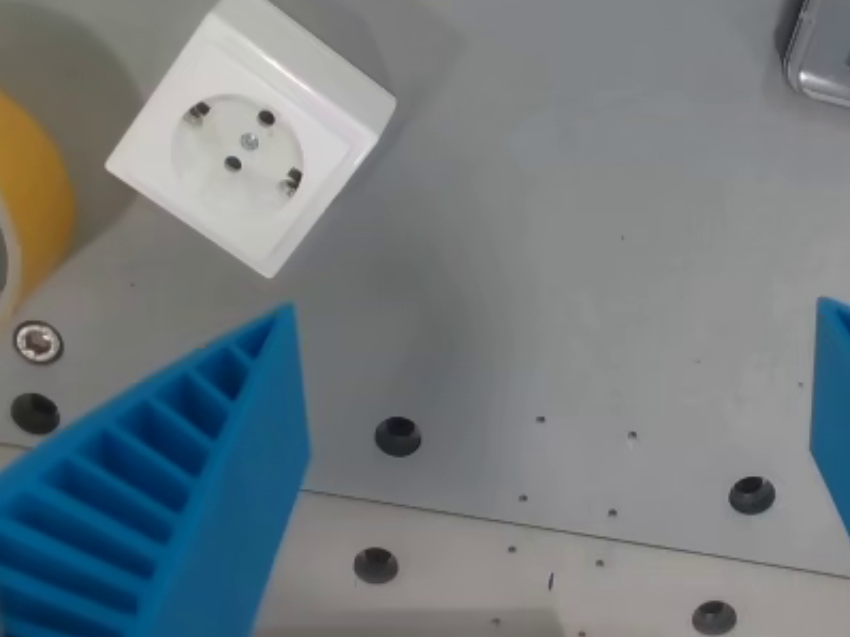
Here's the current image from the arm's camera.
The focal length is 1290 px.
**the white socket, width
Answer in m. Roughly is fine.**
0.06 metres.

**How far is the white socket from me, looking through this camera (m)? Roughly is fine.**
0.41 metres.

